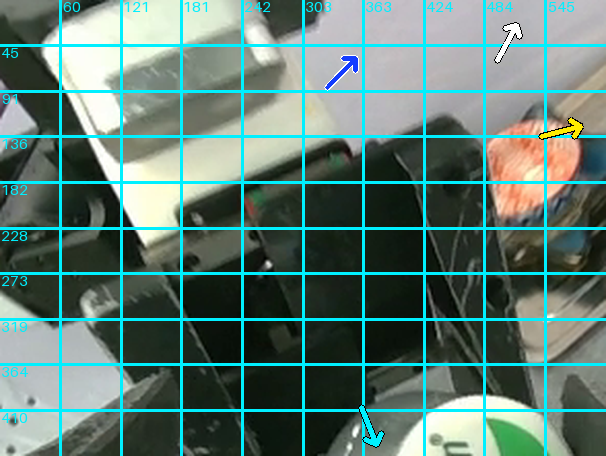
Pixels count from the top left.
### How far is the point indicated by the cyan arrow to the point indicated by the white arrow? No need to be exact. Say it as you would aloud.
Seventy-one centimetres

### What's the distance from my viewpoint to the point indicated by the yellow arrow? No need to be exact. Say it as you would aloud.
Eighty-three centimetres

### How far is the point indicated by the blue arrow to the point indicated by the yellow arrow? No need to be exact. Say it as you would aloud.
Twenty-five centimetres

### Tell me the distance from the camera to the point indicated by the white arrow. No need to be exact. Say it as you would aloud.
Eighty-two centimetres

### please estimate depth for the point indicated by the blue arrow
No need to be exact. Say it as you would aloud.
Seventy-eight centimetres

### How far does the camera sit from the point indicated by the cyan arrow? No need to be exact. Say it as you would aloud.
Eighteen centimetres

